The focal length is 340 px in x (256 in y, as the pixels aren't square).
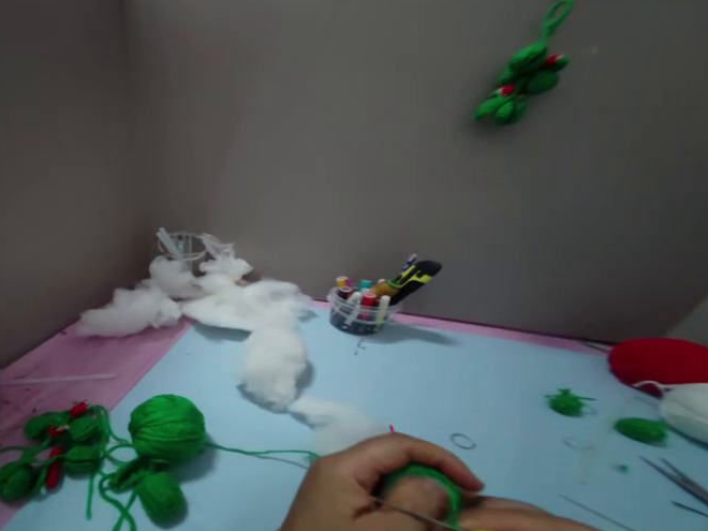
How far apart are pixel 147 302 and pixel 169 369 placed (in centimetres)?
12.4

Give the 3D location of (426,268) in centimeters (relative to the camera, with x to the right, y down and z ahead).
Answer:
(8.3, 0.6, 51.5)

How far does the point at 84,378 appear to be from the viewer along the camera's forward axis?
0.294 m

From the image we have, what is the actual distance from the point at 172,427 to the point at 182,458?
4.0 cm

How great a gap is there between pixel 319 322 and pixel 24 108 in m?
0.646

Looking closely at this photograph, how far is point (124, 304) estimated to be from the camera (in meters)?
0.369

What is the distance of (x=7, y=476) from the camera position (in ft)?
0.512

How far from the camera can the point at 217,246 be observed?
0.524 m

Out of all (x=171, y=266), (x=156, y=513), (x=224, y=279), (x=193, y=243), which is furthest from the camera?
(x=193, y=243)

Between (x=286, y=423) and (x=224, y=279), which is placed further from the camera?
(x=224, y=279)

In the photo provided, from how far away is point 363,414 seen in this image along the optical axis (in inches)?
13.85

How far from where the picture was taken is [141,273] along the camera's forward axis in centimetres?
50.6

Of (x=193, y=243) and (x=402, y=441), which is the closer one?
(x=402, y=441)

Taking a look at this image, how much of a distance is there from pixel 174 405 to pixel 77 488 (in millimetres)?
111

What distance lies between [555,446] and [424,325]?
249mm

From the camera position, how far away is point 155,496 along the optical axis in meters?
0.192

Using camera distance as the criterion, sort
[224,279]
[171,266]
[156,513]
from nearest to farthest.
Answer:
[156,513], [171,266], [224,279]

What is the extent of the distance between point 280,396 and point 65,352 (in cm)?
28.2

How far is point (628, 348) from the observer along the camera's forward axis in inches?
23.34

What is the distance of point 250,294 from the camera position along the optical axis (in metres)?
0.495

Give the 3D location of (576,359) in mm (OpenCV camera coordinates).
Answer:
(274, 172, 610)

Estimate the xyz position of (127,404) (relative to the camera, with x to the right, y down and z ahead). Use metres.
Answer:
(-0.216, 0.190, 0.277)
